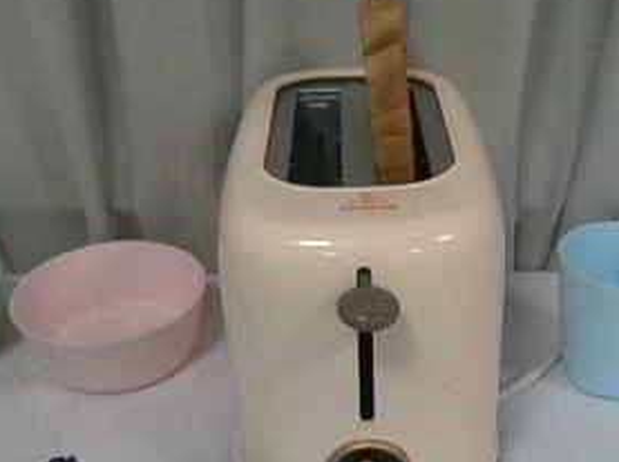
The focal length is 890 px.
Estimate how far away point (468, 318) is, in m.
0.38
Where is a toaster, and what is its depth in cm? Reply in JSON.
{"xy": [363, 286], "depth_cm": 35.9}
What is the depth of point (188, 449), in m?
0.49
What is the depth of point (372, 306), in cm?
35.2
